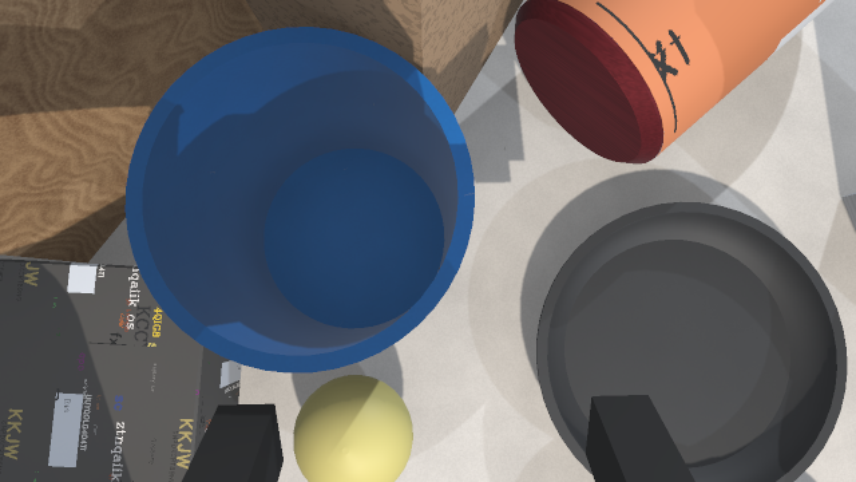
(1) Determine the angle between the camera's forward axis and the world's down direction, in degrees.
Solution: 5°.
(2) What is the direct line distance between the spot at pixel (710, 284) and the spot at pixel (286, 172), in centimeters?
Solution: 16.1 cm.
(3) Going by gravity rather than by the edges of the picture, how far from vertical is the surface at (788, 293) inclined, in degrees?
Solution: 51°.
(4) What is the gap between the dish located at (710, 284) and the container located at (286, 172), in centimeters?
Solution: 3.5 cm.
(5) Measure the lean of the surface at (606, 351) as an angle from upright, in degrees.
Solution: 90°.
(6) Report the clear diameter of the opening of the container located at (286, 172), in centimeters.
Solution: 6.8 cm.
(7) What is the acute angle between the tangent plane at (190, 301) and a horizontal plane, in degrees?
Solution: 90°.
